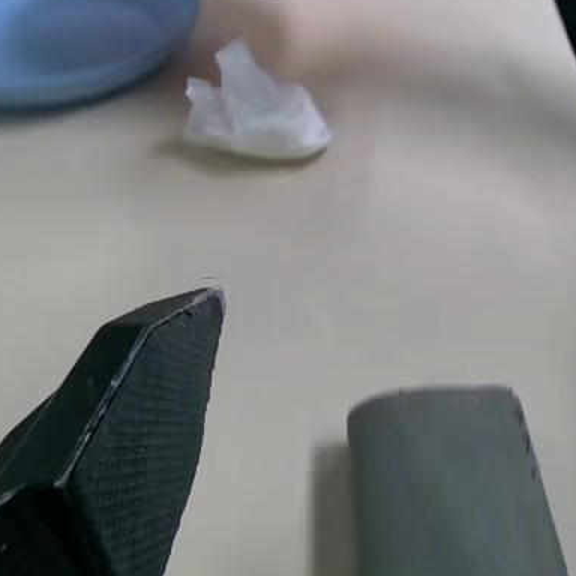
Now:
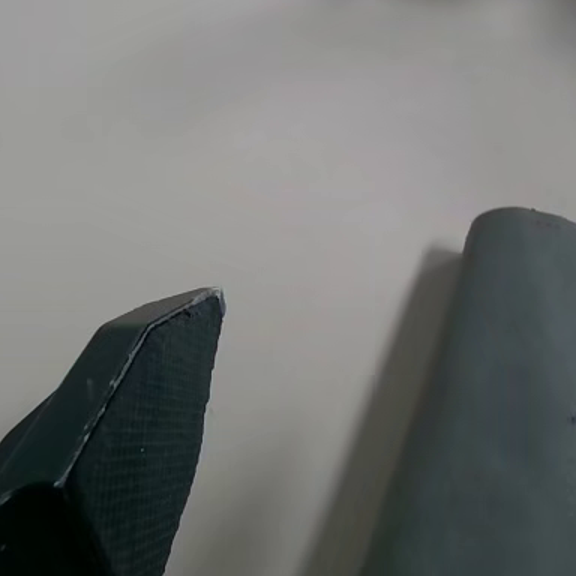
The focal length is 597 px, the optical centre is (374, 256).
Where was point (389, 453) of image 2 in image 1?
out of view
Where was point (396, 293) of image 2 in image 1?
[301, 499]
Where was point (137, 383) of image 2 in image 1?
on the gripper
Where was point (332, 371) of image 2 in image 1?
out of view
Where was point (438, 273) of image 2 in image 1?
[335, 453]
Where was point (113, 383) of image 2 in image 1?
on the gripper
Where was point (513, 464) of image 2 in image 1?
out of view
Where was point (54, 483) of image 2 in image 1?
on the gripper
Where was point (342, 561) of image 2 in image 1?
out of view
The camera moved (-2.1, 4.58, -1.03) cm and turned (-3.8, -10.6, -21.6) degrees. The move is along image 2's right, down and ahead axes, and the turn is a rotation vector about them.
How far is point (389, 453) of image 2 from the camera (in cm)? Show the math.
Same point in image 1: out of view, so can't triangulate
Estimated depth: about 17.5 cm
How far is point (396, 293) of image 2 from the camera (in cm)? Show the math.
Same point in image 1: (301, 499)
Lens distortion: small
With the camera's turn undone = (301, 499) rotated by (3.8, 10.6, 21.6) degrees = (336, 429)
Disparity in y = 429 - 293 = 136 px
Pixels from centre = 429 - 256 = 173 px
Depth = (focal length * move down - pixels from centre * move ahead) / disparity = (597 * 4.58 - 173 * (-1.03)) / 136 = (2734.26 - (-178.19)) / 136 = 2912.45 / 136 = 21.4 cm
